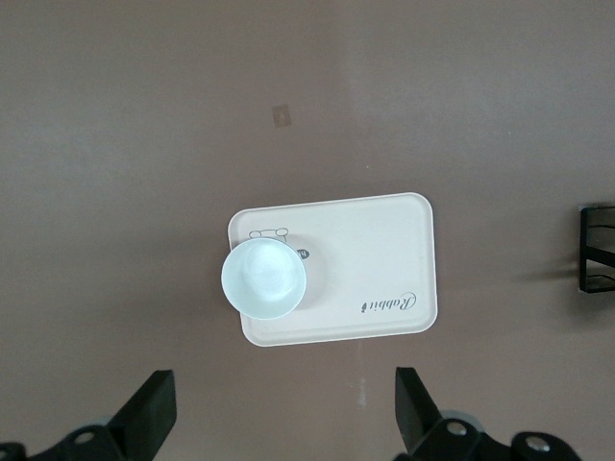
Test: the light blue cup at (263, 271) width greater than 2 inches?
yep

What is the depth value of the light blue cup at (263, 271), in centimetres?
The camera is 56.1 centimetres from the light blue cup at (263, 271).

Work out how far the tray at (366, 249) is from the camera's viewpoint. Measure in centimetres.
I'd say 56.9 centimetres.

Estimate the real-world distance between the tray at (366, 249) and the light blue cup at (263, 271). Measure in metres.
I'd say 0.159 metres.

